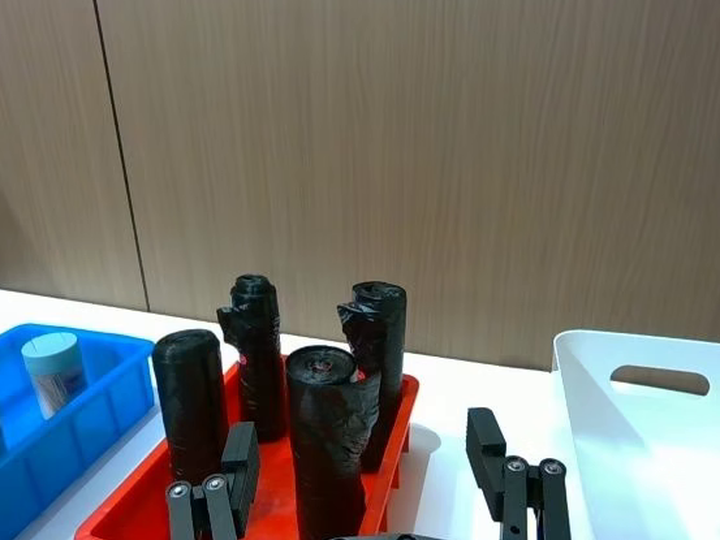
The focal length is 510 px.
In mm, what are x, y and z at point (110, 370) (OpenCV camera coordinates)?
(-273, 110, 552)

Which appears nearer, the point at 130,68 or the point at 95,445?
the point at 95,445

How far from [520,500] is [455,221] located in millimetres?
461

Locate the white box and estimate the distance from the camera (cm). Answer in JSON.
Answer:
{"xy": [665, 453], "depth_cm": 46.3}

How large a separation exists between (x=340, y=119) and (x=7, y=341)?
0.438 m

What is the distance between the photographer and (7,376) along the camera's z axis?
54.6 centimetres

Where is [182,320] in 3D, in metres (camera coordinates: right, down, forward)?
(-0.258, 0.074, 0.741)

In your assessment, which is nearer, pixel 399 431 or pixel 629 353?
pixel 399 431

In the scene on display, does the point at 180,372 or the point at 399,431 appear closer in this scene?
the point at 180,372

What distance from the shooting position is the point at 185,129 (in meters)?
0.636

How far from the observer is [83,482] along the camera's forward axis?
442 millimetres

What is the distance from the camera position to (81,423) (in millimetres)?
441

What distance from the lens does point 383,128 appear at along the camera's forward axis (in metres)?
0.562

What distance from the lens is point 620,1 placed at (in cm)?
45.7

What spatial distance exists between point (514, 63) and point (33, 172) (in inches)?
26.31

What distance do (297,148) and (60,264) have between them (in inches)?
17.69

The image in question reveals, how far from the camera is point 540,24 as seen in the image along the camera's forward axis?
1.580 feet

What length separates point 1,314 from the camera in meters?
0.755
